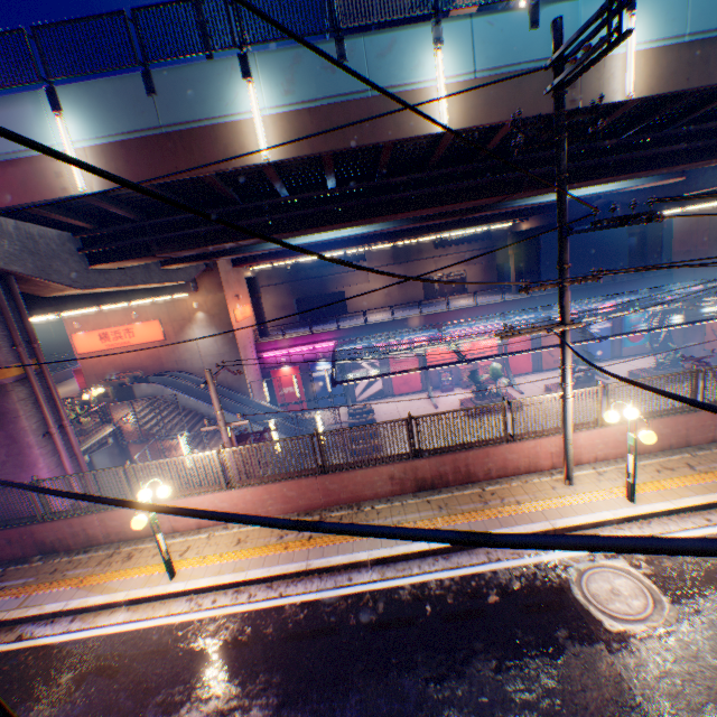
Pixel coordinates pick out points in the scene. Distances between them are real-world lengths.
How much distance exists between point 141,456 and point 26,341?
11.6 m

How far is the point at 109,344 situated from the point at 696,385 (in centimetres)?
3294

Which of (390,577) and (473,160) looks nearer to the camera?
(390,577)

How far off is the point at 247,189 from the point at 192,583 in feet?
38.6

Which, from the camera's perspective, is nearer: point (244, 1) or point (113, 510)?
point (244, 1)

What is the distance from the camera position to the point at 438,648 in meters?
6.07

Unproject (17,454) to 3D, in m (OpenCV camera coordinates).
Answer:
(-10.36, 2.91, 10.88)

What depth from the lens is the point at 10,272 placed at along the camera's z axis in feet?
34.2

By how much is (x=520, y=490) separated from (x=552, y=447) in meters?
1.49

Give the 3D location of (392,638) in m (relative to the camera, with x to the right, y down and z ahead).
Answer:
(0.61, 4.96, 6.36)

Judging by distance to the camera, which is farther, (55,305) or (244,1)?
(55,305)

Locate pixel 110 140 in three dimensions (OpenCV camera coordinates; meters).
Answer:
(-6.62, -5.81, 9.56)

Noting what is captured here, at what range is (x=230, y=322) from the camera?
2725 cm

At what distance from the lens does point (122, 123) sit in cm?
945

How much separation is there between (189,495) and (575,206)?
104 feet

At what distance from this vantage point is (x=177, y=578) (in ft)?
27.1

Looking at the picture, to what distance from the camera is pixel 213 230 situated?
1310 centimetres

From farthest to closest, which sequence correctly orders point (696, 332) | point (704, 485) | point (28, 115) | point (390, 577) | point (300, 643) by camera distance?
1. point (696, 332)
2. point (28, 115)
3. point (704, 485)
4. point (390, 577)
5. point (300, 643)

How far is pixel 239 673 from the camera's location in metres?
6.20

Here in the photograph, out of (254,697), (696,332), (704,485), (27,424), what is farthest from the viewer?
(696,332)

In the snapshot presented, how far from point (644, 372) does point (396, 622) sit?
30903 millimetres

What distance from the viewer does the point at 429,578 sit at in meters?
7.40

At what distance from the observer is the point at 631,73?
9484 mm
